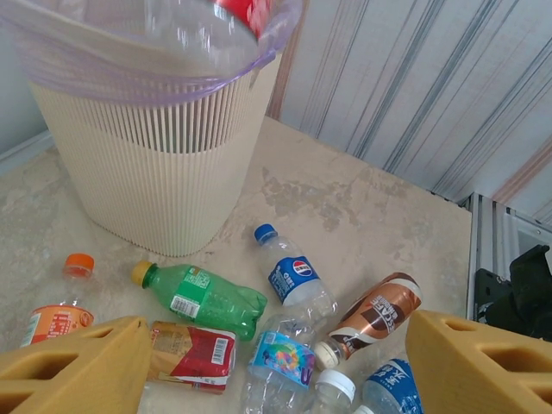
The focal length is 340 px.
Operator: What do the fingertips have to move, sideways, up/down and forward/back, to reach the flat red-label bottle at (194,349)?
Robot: 3.1 inches to the left, 8.0 inches down and 6.6 inches forward.
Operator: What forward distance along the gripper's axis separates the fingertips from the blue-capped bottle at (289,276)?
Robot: 10.6 inches.
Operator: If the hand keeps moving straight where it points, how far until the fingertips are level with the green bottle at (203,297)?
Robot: 8.6 inches.
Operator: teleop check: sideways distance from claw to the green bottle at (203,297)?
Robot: 3.1 inches to the left.
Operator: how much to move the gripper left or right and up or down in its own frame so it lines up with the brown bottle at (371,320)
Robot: 4.6 inches to the right and 9.1 inches down.
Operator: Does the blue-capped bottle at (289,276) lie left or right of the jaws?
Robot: Right.
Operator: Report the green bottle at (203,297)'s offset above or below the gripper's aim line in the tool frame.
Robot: 7.3 inches down.
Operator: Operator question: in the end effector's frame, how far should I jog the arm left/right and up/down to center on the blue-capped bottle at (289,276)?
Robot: 0.7 inches to the right and 7.6 inches down.
